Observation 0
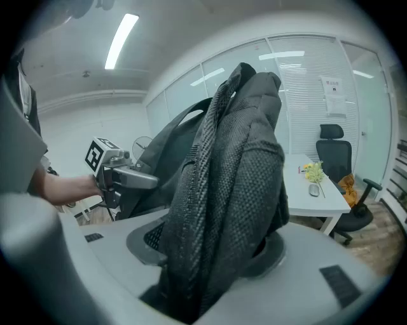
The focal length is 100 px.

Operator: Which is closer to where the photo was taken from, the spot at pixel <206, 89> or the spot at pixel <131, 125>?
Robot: spot at pixel <206, 89>
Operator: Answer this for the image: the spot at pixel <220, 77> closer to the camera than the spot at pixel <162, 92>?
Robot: Yep.
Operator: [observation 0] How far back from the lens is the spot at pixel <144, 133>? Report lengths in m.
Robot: 2.64
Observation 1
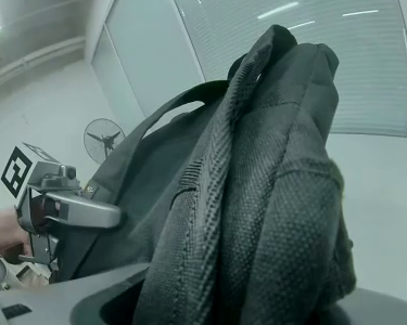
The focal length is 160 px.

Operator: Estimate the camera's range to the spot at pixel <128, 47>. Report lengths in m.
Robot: 1.43
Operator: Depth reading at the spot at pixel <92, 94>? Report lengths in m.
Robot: 2.43
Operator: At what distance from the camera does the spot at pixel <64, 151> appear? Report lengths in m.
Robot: 2.27
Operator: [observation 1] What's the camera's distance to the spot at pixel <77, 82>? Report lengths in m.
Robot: 2.29
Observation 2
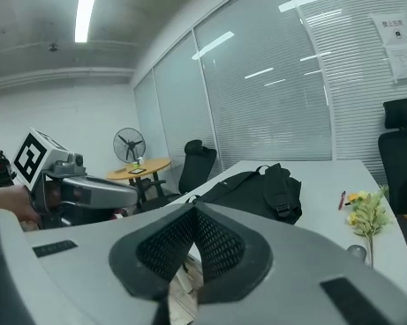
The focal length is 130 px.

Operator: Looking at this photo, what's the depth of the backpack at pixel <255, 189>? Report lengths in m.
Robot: 0.52
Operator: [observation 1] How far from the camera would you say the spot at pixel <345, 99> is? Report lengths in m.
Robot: 0.57
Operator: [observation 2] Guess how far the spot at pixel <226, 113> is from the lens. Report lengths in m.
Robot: 1.27
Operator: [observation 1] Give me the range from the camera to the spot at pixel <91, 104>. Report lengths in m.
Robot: 2.45
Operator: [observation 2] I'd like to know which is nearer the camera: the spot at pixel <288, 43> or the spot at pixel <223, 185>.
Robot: spot at pixel <223, 185>
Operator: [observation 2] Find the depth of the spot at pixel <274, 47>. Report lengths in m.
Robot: 0.74
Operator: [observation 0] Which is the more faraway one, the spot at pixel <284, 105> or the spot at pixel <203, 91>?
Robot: spot at pixel <203, 91>
